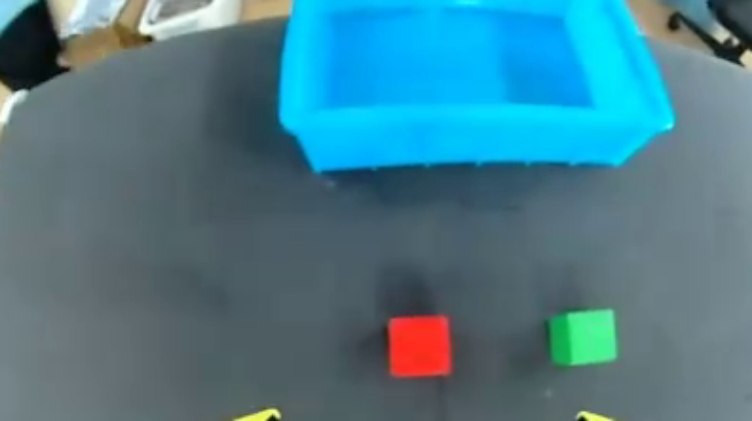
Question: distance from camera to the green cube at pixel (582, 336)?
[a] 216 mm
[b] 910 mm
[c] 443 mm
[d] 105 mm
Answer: [a] 216 mm

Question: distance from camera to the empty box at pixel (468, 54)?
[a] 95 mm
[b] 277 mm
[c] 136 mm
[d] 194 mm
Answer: [b] 277 mm

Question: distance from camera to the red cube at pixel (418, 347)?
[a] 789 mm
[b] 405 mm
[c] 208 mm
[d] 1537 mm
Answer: [c] 208 mm

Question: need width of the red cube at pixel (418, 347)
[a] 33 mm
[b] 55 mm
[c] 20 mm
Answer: [a] 33 mm

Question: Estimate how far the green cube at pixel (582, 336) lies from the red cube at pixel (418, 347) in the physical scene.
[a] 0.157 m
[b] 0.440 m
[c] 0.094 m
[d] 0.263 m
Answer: [c] 0.094 m

